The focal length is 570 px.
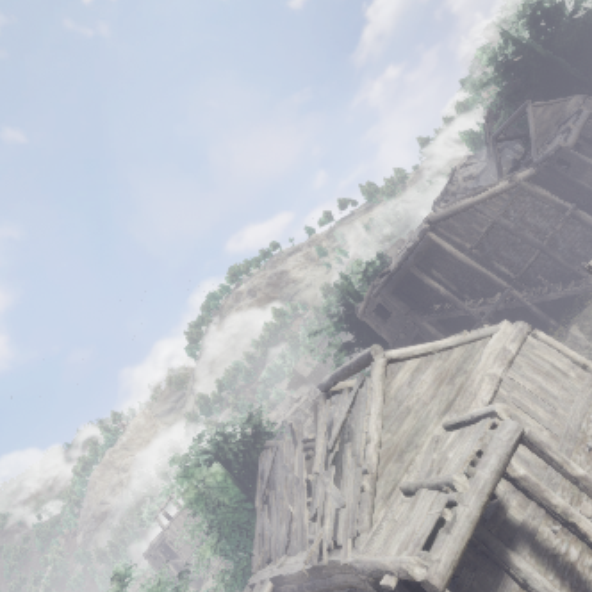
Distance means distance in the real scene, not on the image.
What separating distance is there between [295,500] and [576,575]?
10.2m

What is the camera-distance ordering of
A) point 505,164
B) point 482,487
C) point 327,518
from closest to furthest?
point 482,487
point 327,518
point 505,164

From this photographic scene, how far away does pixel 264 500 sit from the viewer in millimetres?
27404

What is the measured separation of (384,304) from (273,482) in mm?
13202

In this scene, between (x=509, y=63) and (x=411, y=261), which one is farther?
(x=509, y=63)

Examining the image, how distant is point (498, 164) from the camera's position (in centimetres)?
4526

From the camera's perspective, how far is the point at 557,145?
37.9 metres

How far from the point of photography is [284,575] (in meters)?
21.4

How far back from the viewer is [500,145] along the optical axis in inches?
2748

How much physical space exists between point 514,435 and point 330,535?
570 centimetres

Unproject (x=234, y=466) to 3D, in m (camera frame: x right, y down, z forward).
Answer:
(-3.74, 9.76, 35.75)

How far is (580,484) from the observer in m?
14.9

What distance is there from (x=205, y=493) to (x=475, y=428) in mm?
22289

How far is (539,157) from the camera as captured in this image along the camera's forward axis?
39453 mm

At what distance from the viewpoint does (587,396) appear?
1874cm

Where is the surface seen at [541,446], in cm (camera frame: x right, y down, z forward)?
(597, 352, 1514)

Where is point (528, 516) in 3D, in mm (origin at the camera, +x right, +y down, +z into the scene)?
(6050, 5571, 16479)

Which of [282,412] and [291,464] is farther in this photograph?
[282,412]

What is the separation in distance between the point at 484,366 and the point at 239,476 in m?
21.3

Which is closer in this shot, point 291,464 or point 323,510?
point 323,510

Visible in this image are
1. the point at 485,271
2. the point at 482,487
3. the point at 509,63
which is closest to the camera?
the point at 482,487

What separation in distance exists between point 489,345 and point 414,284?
17.7 m

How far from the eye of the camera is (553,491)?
55.8 feet
